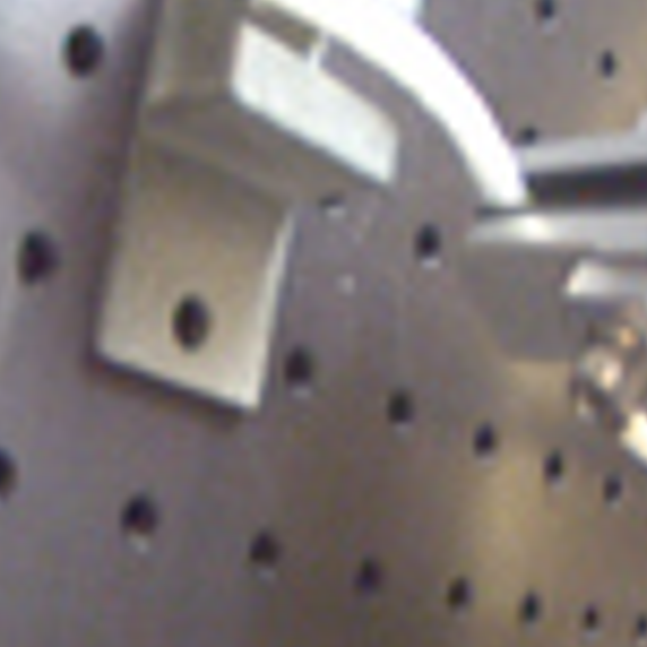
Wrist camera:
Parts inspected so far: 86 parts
What's the camera's distance to the spot at (254, 280), in mm? A rough figure will do.
Answer:
It's 147 millimeters away.
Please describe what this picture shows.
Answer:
The picture shows a blurry close-up of a grey surface with rows of dark round holes, on which an angled metal piece and other shiny parts can be seen.
Is the gap between the camera and the point located at (219, 142) smaller than 300 millimeters?
Answer:
yes
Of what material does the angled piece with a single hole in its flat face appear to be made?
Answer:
It appears to be made of metal.
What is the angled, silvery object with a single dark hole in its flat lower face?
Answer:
It appears to be a bracket.
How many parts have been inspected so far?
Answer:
86 parts
